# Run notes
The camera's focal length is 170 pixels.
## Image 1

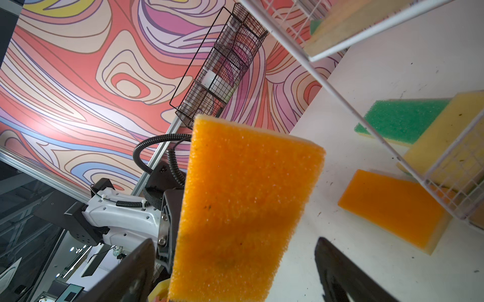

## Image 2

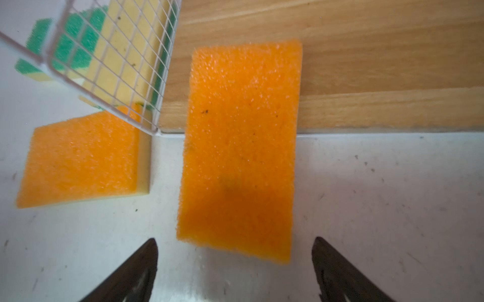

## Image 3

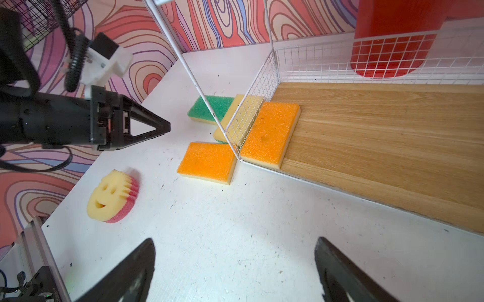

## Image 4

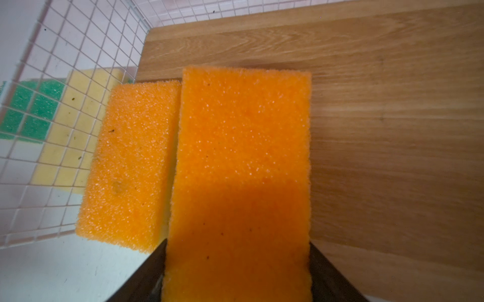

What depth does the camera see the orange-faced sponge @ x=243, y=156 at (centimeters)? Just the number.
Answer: 8.4
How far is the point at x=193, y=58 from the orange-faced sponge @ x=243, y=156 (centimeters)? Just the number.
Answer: 11.9
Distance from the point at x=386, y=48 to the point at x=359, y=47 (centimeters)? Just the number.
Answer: 1.6
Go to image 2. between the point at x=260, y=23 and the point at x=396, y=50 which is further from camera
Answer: point at x=260, y=23
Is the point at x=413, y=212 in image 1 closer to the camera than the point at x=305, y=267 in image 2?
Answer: no
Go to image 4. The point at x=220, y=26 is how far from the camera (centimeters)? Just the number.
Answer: 15.9
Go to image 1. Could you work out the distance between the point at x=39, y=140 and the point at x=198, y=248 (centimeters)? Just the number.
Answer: 87.7
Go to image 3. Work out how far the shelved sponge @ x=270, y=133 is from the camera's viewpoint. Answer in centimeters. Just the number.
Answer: 28.6
